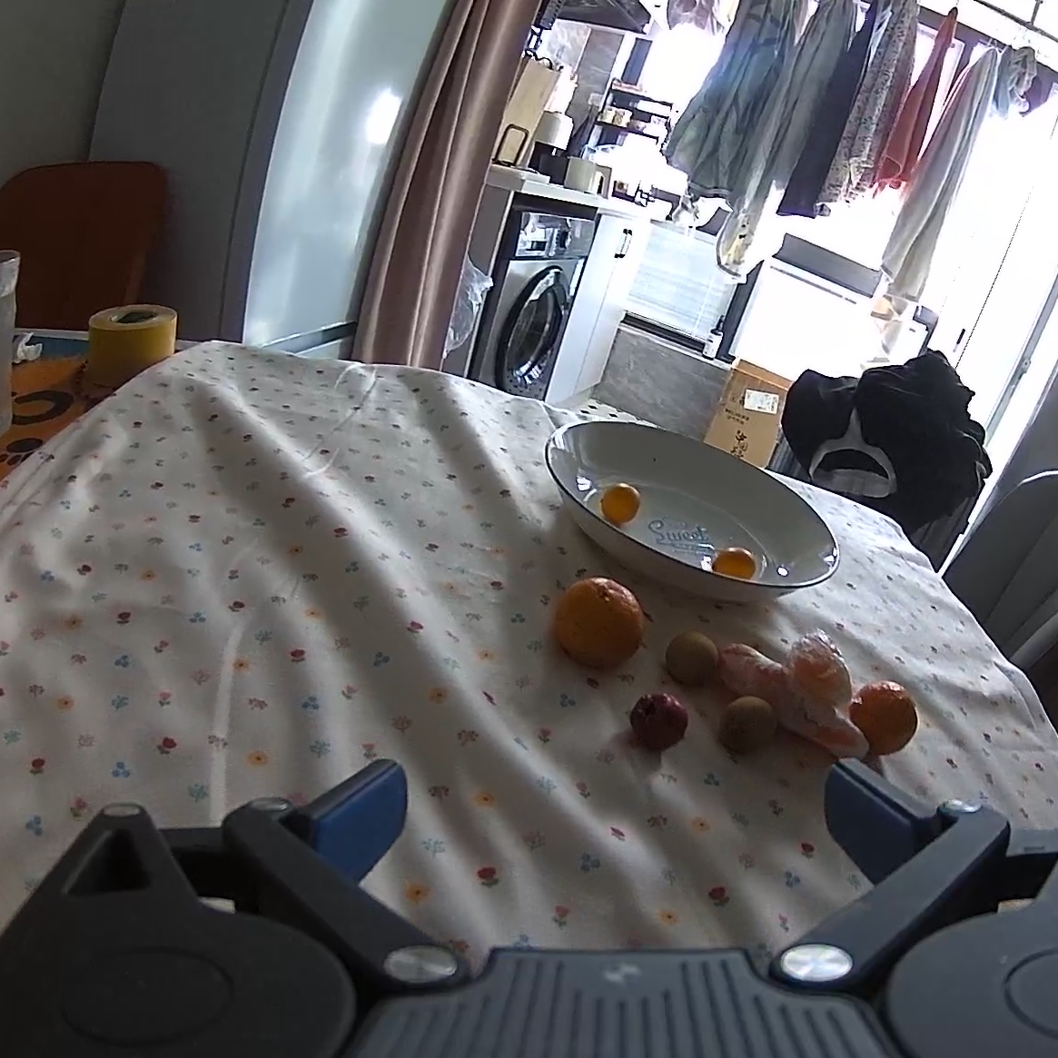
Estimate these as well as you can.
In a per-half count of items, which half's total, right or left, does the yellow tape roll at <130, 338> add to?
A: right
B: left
B
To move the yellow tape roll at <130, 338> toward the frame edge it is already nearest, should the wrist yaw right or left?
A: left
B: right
B
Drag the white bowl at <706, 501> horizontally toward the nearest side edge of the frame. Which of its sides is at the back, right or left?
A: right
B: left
B
